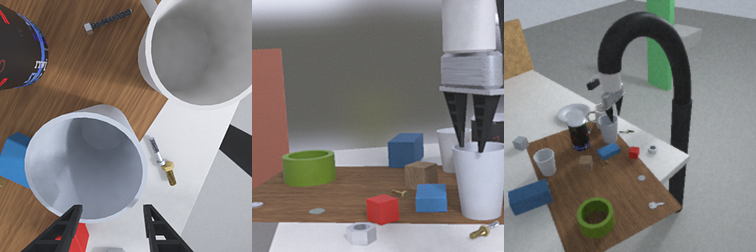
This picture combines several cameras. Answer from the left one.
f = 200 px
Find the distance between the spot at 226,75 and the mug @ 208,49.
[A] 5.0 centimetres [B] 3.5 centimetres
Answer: [A] 5.0 centimetres
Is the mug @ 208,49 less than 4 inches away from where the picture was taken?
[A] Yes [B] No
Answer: [B] No
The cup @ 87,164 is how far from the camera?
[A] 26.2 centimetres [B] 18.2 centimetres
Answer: [B] 18.2 centimetres
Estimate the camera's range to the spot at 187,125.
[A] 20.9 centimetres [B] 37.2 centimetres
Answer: [A] 20.9 centimetres
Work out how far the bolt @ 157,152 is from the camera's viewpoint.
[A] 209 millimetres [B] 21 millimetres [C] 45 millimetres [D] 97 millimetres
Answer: [A] 209 millimetres
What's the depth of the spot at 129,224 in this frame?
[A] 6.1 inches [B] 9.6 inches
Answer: [B] 9.6 inches
